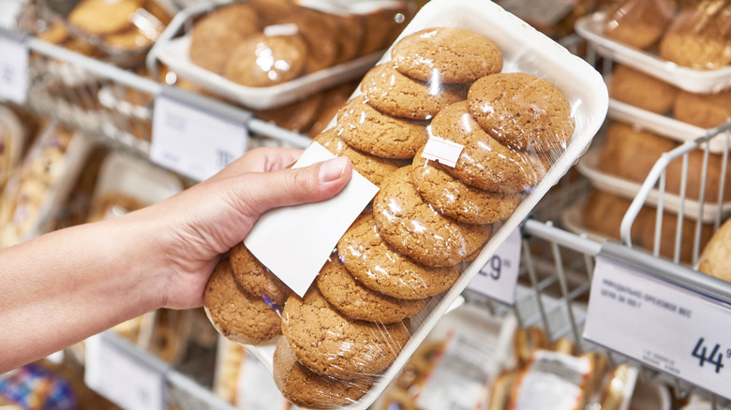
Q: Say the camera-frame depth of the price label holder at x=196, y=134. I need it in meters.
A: 1.005 m.
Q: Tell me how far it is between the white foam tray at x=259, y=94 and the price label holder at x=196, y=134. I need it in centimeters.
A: 7.5 cm.
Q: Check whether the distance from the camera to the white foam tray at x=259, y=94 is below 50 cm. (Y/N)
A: N.
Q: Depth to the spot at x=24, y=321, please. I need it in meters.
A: 0.847 m.
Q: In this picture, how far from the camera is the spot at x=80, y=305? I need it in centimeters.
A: 85.7 cm.
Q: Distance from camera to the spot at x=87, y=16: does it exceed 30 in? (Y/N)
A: Y.
